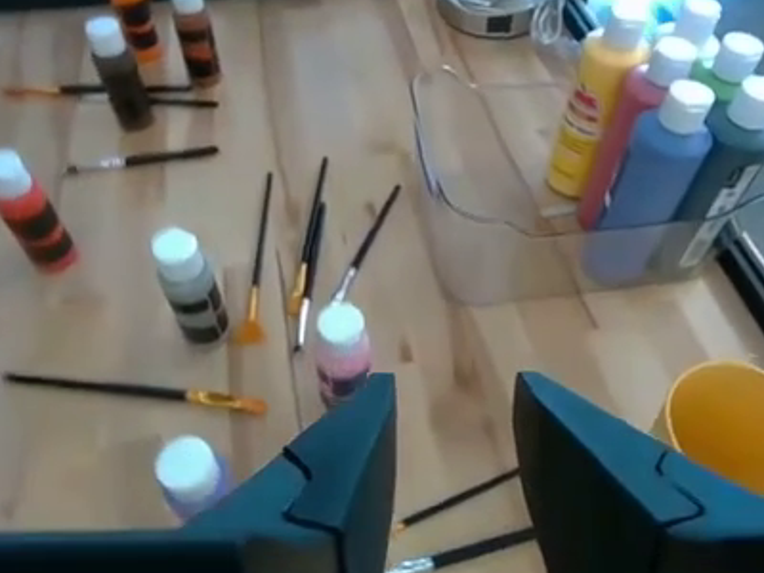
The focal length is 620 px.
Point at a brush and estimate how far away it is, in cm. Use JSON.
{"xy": [203, 398], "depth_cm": 42.1}
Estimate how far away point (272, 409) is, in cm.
42.2
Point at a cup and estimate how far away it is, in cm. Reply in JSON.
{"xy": [738, 421], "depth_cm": 35.5}
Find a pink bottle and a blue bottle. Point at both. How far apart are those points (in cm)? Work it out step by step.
Pink bottle: at (673, 56), depth ≈ 40.1 cm
Blue bottle: at (669, 142), depth ≈ 38.9 cm
Offset in the image plane ≈ 6.0 cm
Depth offset = 40.1 - 38.9 = 1.2 cm
Distance = sqrt(offset in the image plane^2 + depth offset^2) = sqrt(6.0^2 + 1.2^2) = 6.1 cm
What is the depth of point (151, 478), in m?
0.391
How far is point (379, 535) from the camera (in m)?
0.083
